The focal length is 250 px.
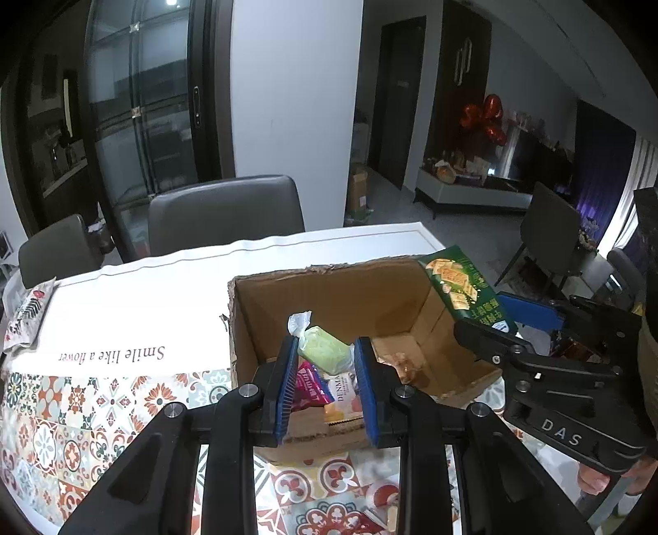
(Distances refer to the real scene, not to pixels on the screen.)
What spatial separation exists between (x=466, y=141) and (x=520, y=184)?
3.861 ft

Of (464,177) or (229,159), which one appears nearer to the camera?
(229,159)

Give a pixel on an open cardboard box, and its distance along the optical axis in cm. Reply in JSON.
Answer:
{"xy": [263, 325], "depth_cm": 26.6}

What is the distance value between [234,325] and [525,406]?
0.618ft

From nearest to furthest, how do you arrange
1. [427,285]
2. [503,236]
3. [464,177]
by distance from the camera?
1. [427,285]
2. [464,177]
3. [503,236]

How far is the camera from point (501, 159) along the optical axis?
223.4 centimetres

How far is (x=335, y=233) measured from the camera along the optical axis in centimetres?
56.3

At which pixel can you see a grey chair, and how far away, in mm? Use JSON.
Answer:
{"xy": [224, 214], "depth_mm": 525}

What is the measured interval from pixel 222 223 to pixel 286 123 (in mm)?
774

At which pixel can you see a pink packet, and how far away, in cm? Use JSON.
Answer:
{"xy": [311, 389], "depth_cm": 26.0}

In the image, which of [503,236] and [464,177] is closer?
[464,177]

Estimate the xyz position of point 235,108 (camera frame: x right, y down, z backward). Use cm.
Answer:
(-40.4, -76.4, -88.7)

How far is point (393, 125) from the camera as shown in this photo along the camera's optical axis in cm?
253.7

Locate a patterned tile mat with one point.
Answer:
[82,408]

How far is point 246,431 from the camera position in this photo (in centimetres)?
6.1

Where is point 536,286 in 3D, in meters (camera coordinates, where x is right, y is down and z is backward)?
(1.717, 0.055, -1.530)

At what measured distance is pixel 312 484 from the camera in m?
0.207

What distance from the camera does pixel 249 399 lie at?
7.2 cm

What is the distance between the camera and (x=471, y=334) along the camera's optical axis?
0.415 feet

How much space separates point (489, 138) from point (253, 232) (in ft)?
8.277

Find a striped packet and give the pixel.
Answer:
[27, 309]

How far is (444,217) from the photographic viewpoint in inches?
88.47

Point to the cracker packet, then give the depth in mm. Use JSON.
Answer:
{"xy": [463, 290], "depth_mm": 149}
